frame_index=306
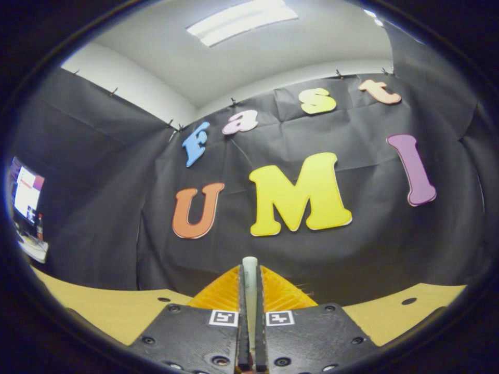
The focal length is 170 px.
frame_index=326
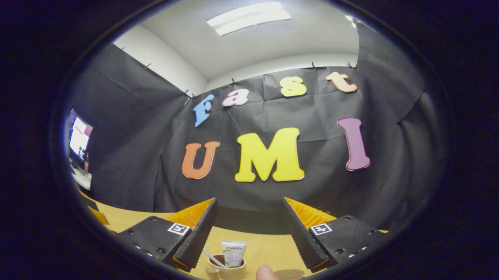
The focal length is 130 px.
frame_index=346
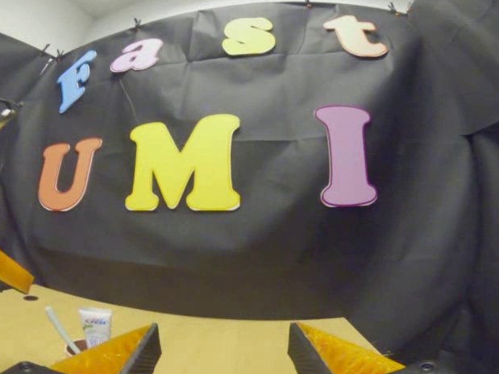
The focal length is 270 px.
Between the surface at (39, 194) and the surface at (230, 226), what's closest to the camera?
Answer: The surface at (230, 226).
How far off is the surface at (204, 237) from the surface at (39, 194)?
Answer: 80.5 centimeters.
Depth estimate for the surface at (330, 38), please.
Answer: 78.0 centimeters.
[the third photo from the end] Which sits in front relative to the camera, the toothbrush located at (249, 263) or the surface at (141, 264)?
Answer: The toothbrush located at (249, 263).
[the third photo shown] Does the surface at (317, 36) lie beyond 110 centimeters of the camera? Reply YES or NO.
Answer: NO.
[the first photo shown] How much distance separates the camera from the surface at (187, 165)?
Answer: 104.4 centimeters.
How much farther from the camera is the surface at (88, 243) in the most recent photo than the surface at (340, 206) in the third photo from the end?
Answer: 23.0 centimeters.
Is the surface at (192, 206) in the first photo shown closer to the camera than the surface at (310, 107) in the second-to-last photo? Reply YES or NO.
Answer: NO.
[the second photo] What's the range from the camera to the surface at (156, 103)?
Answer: 97.0 centimeters.
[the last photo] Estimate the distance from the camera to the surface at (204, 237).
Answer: 69.9 centimeters.
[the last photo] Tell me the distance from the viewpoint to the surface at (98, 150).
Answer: 83.1 centimeters.
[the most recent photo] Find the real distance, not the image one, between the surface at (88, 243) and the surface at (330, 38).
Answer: 121.2 centimeters.
